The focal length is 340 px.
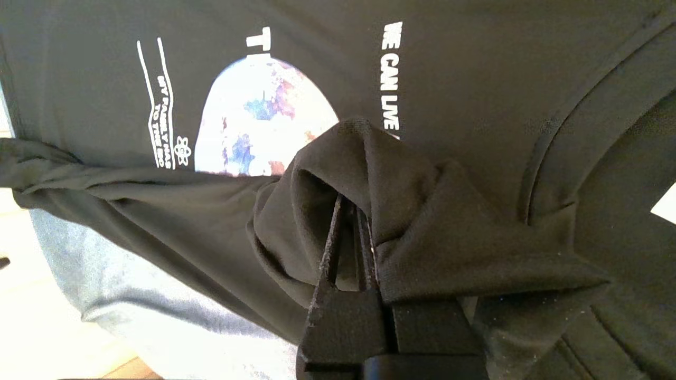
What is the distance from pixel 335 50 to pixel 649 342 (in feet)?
0.59

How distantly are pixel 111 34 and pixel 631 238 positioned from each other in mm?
361

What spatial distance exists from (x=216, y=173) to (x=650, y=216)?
23.1 cm

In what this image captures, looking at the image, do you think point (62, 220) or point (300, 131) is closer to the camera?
point (300, 131)

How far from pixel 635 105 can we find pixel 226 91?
0.664 ft

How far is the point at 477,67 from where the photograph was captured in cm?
13.8

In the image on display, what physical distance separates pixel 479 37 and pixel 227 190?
6.77 inches

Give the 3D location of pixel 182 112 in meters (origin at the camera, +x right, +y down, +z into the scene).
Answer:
(-0.115, -0.058, 0.249)

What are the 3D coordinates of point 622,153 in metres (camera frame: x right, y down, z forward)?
(0.103, -0.014, 0.121)

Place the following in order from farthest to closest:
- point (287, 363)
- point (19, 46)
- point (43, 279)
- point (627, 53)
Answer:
point (43, 279) > point (19, 46) > point (287, 363) > point (627, 53)

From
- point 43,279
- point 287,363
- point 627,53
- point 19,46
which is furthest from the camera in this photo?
point 43,279

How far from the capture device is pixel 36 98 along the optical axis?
1.222ft

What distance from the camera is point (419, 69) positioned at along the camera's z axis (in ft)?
0.49

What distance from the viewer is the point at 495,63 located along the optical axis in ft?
0.44

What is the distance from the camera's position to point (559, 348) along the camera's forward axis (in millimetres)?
147

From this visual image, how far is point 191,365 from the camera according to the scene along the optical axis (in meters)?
0.33

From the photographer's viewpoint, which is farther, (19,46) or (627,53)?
(19,46)

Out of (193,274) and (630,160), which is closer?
(630,160)

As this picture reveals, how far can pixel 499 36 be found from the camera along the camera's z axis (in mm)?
132

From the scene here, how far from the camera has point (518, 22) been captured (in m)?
0.13

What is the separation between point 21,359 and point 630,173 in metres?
1.56

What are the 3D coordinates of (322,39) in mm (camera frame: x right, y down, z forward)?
(-8, -77, 172)

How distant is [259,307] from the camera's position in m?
0.22
